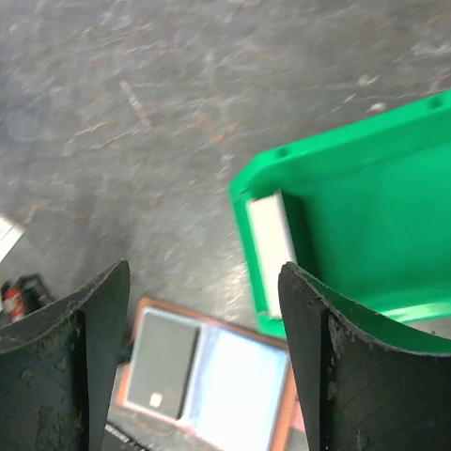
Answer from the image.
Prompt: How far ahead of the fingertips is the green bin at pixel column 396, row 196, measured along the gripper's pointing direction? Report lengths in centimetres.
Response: 11.2 centimetres or so.

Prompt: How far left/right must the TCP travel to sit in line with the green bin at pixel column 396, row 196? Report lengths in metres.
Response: From here, 0.147 metres to the right.

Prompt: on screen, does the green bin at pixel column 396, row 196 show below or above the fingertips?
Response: The green bin at pixel column 396, row 196 appears above the fingertips in the photo.

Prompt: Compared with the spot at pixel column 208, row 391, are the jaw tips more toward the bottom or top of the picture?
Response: The jaw tips are nearer the top of the picture than the spot at pixel column 208, row 391.

